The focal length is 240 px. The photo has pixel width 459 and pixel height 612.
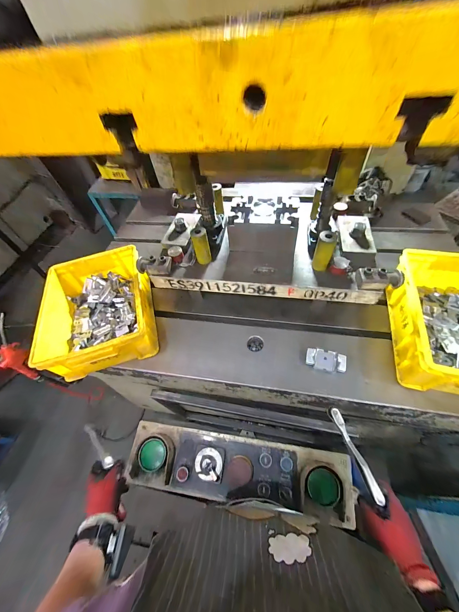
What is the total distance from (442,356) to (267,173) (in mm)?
555

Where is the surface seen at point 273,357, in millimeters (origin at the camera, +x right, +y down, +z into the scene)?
(117, 138, 634)

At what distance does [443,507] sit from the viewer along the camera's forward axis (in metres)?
0.812

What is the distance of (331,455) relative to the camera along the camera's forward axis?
0.579 metres

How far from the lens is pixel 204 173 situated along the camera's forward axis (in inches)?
18.59

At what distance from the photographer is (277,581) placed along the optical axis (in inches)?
8.87

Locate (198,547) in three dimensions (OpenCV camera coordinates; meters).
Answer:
(-0.033, 0.255, 0.250)

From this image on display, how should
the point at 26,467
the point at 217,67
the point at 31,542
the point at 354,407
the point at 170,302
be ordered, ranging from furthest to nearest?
the point at 26,467
the point at 31,542
the point at 170,302
the point at 354,407
the point at 217,67

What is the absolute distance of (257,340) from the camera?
0.656 metres

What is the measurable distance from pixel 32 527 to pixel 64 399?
68.6 cm

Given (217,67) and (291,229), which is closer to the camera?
(217,67)

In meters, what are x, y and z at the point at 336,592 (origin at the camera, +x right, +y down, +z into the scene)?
(0.098, 0.261, 0.216)

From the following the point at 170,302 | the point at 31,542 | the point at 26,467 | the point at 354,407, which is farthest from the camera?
the point at 26,467

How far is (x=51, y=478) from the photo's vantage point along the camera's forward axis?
1.310 meters

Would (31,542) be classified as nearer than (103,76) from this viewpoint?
No

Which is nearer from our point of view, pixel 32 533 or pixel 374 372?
pixel 374 372

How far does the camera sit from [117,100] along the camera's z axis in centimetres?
24.3

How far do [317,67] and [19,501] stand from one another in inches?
87.42

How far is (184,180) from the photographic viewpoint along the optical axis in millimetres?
469

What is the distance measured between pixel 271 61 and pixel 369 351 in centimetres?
59.8

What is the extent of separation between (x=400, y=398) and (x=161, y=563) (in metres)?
0.591

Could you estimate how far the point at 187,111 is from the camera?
9.46 inches

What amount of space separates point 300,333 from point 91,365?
1.801 feet
